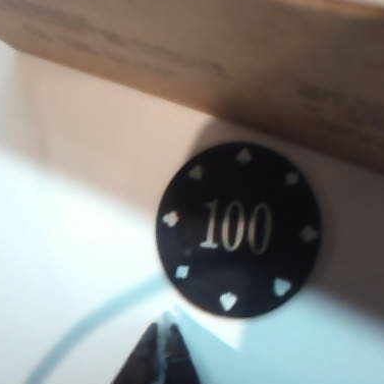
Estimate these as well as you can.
Query: I need to center on the rectangular box @ [283, 76]. Shift left or right?
Result: Right.
Query: In the wrist image, what vertical offset does the rectangular box @ [283, 76] have from the end effector's pointing axis (mm)?
Result: 59 mm up.
